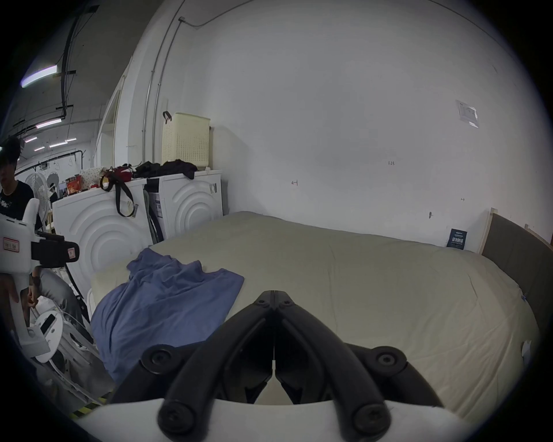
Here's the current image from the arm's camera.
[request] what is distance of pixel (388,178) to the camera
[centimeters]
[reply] 84.4 centimeters
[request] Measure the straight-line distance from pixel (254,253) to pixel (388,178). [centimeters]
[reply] 90.5 centimeters
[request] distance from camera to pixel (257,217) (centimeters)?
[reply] 117.2 centimeters
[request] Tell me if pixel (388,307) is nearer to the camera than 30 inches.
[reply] Yes
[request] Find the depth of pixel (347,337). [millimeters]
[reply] 295 millimeters
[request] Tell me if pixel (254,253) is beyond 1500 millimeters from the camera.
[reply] No
